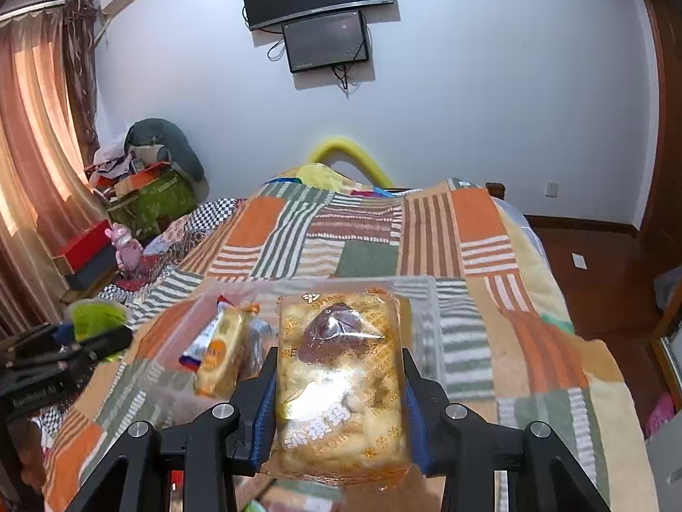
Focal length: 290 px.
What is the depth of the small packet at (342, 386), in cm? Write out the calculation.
Physical span ≈ 4.2 cm
Opposite edges: (276, 385), (403, 387)
Apparent span = √((403 - 276)² + (387 - 385)²) = 127 px
Depth = focal length × physical span / apparent span = 290 × 4.2 / 127 = 9.6 cm
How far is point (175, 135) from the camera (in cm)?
136.9
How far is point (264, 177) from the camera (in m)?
1.609
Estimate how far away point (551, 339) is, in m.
0.238
